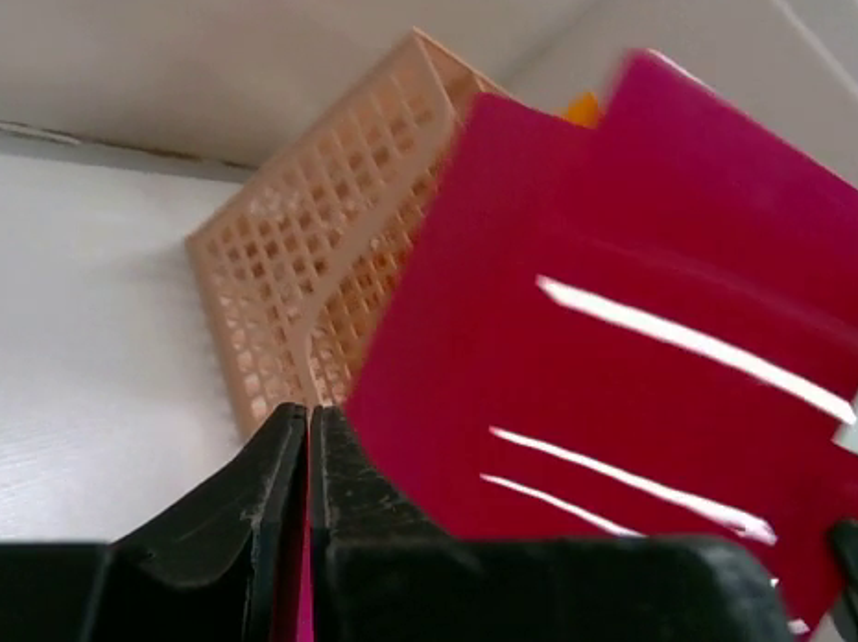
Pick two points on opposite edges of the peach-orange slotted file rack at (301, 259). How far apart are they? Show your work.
Actual size ~ 30.4 cm
Edges: (230, 392), (409, 34)
Size in the image = sqrt((409 - 230)**2 + (392 - 34)**2) = 400 px
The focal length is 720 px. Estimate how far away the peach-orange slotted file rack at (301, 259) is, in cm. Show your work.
Distance = focal length * actual size / size in the image = 720 * 30.4 / 400 = 54.7 cm
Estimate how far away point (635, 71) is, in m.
0.23
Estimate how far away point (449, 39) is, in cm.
76.9
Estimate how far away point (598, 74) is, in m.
0.83
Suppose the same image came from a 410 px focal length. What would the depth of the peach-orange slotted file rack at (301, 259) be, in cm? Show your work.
Distance = focal length * actual size / size in the image = 410 * 30.4 / 400 = 31.2 cm
